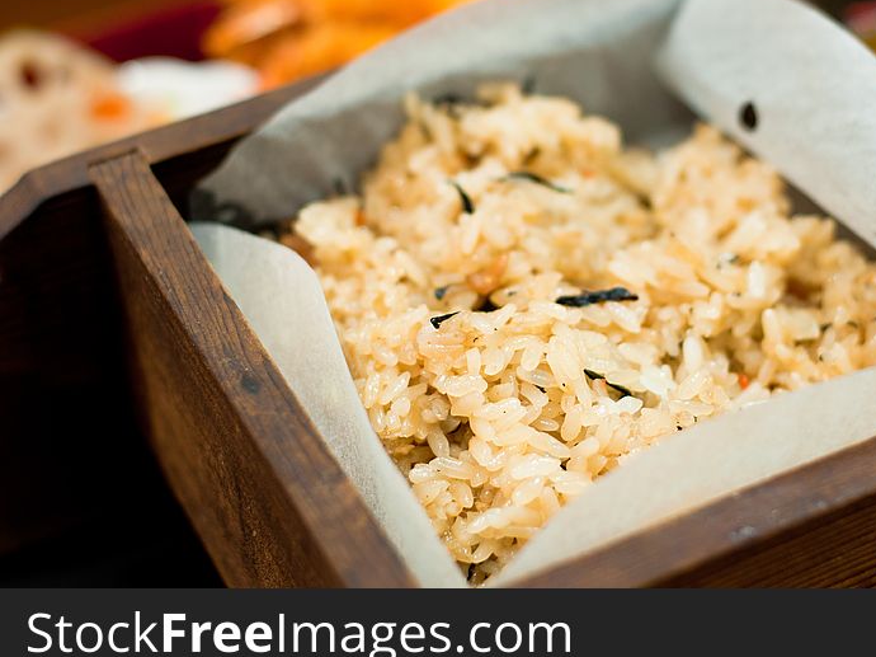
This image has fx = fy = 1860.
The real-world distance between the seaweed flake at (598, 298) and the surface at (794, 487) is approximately 0.046 meters.
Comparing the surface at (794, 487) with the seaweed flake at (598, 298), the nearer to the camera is the surface at (794, 487).
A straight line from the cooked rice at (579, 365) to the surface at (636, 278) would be 0.021 meters long.
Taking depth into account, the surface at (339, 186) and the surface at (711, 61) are 0.056 meters apart.
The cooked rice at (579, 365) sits 0.222 meters from the camera.
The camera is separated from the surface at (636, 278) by 0.238 meters.
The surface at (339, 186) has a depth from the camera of 0.264 meters.
